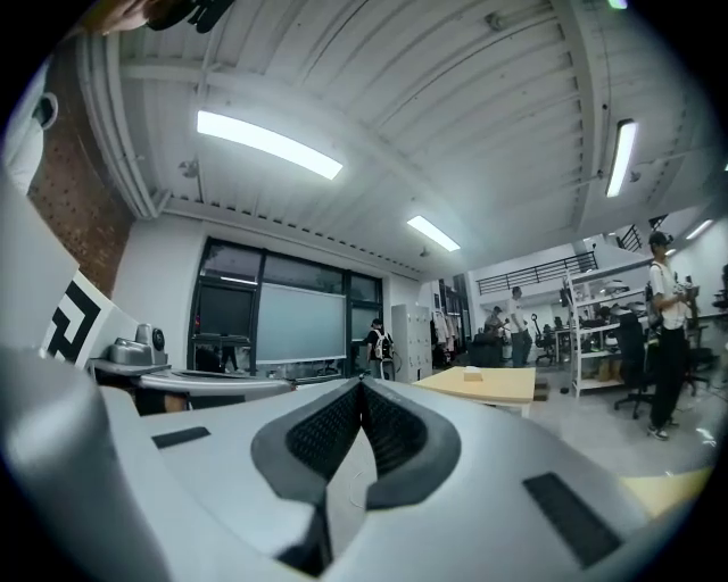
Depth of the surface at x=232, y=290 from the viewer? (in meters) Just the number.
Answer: 2.17
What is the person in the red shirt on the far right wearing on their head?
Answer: The shirt is white, not red; they're wearing a dark cap.
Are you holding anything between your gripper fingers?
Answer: No, nothing is held there.
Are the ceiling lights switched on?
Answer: Yes, they're lit.
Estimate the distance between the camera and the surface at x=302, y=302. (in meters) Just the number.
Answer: 2.80
